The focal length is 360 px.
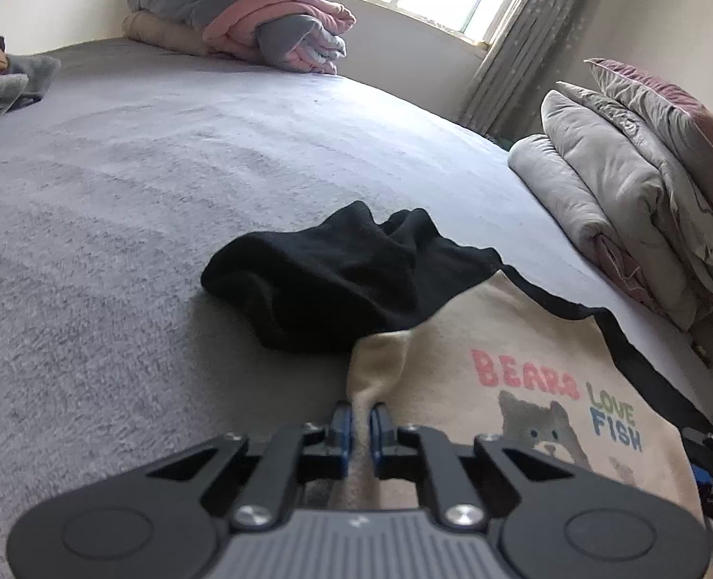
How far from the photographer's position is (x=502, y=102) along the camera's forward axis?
1.862 meters

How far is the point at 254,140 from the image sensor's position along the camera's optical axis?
0.371m

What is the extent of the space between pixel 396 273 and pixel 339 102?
26.92 inches

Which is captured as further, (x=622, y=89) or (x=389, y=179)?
(x=622, y=89)

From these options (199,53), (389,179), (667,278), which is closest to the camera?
(389,179)

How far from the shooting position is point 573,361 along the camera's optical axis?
0.844 feet

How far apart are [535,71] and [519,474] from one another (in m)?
2.430

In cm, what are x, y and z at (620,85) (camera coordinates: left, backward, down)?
(-64.7, -61.1, -53.0)

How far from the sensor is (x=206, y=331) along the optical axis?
6.37 inches

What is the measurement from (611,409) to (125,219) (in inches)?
15.33

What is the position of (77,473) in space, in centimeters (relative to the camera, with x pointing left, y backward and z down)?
(10.2, -8.8, 6.3)

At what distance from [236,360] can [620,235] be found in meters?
0.693

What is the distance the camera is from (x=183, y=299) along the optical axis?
0.170m

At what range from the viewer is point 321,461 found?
89 millimetres

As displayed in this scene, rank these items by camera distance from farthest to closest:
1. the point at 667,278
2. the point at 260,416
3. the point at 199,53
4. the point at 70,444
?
the point at 199,53
the point at 667,278
the point at 260,416
the point at 70,444

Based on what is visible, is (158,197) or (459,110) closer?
(158,197)

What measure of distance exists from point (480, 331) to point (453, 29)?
7.970 feet

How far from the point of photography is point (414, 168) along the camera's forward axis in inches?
20.16

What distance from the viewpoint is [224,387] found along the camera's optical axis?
14.4 centimetres

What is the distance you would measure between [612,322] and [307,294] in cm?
33.3

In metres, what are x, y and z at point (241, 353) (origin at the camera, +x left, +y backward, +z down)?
(0.054, -0.161, 0.029)

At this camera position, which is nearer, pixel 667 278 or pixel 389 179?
pixel 389 179

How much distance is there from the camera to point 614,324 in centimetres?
31.6
